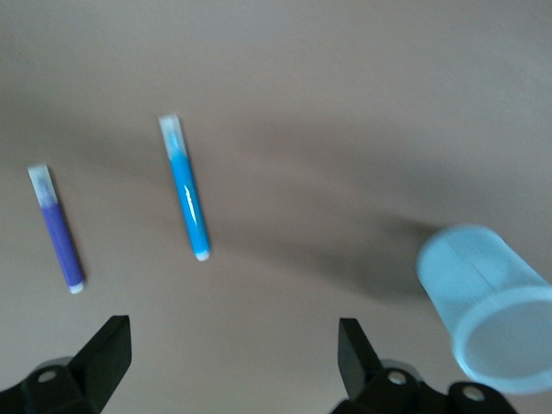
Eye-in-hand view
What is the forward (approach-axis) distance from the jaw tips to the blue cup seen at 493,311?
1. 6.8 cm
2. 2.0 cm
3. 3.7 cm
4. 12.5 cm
1
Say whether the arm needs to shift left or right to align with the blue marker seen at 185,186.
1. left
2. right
1
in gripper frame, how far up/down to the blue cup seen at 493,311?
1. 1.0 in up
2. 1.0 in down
2
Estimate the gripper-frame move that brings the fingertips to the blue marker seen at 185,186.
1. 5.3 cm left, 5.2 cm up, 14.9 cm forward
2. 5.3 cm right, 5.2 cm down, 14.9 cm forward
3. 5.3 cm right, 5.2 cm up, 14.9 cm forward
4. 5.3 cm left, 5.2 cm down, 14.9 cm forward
1
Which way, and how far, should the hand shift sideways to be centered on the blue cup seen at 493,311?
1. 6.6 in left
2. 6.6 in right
2
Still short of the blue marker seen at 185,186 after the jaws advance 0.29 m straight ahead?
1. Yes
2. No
2
